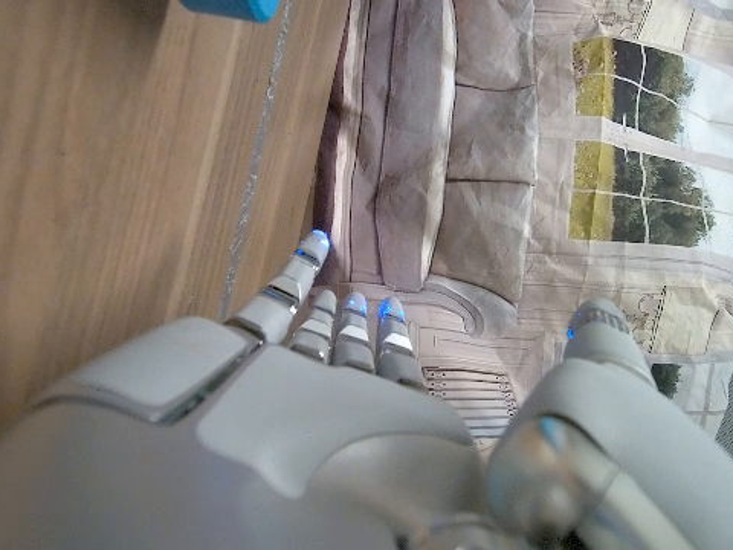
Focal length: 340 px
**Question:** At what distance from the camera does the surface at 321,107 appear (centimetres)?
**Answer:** Approximately 51.9 centimetres.

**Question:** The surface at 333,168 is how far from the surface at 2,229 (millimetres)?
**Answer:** approx 484 millimetres

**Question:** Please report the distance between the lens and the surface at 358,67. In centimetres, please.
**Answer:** It's about 60.0 centimetres away.

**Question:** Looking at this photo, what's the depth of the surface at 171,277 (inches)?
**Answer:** About 8.2 inches.

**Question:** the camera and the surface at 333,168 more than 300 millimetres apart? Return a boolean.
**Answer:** true

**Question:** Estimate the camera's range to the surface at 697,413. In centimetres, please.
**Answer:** Estimated at 55.2 centimetres.

